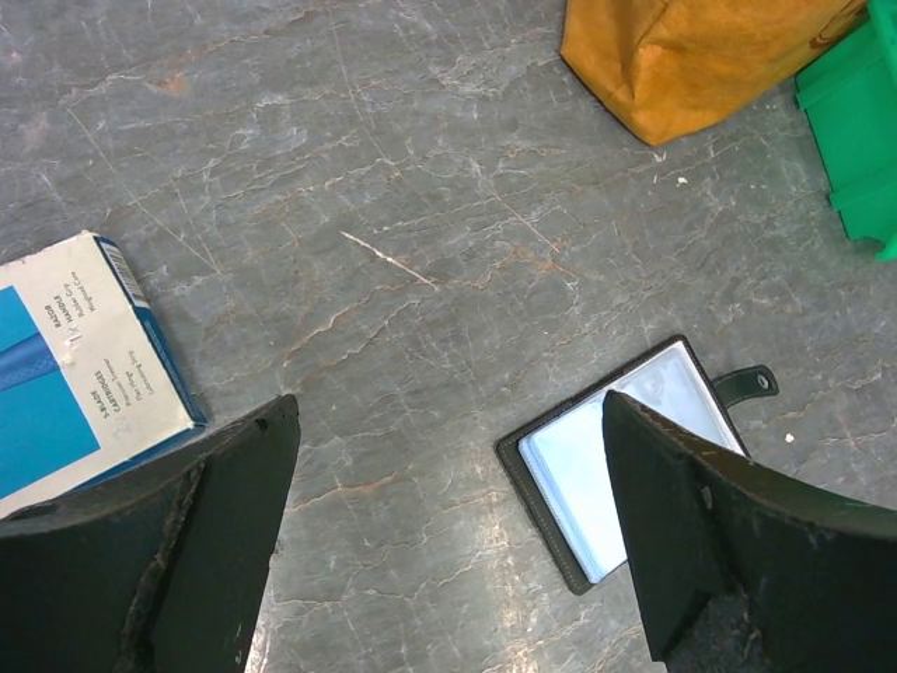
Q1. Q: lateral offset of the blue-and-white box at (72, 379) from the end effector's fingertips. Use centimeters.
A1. Left by 18.1 centimeters.

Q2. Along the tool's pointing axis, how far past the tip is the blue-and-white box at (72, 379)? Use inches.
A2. 2.8 inches.

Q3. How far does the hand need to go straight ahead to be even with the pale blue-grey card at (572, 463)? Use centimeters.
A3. 7.8 centimeters.

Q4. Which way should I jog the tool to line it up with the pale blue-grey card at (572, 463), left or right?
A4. Right.

